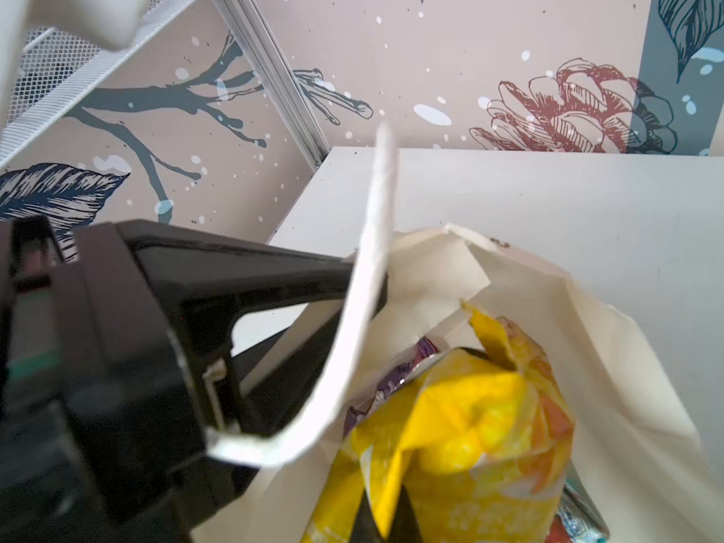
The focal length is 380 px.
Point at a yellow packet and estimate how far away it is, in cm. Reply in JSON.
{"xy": [471, 436], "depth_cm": 8.5}
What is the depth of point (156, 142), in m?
0.551
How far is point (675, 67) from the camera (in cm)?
42.0
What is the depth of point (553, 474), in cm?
9.7
